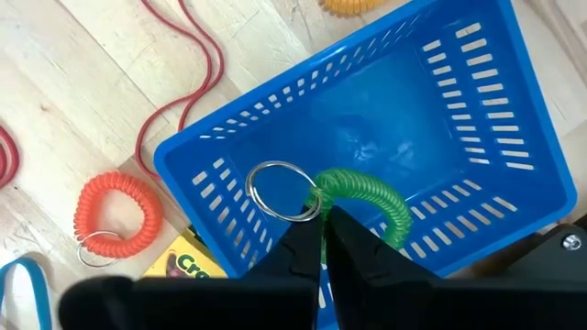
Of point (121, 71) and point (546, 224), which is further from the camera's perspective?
point (121, 71)

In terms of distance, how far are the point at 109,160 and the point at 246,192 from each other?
8.5 cm

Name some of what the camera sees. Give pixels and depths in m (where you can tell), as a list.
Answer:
- crayon box (188,261): 0.181 m
- blue basket (477,157): 0.171 m
- green coil keyring (372,198)
- orange coil keyring (113,217)

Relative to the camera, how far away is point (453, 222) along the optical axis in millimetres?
160

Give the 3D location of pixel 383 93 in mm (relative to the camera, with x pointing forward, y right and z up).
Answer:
(174, 52, 43)

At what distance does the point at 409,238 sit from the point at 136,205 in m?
0.164

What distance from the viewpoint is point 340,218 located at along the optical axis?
0.092m

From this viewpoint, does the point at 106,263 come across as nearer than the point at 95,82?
No

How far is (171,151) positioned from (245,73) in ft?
0.236

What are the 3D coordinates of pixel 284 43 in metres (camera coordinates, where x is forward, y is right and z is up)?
(0.168, -0.005, 0.069)

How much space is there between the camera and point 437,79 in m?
0.168

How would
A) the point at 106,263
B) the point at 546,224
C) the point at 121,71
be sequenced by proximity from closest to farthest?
the point at 546,224 → the point at 121,71 → the point at 106,263

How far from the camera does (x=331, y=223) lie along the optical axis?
89 millimetres

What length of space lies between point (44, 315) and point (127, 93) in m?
0.156

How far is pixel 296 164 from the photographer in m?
0.180

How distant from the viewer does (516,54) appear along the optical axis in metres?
0.118

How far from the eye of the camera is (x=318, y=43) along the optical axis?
0.552 ft

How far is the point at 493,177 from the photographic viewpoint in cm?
16.3
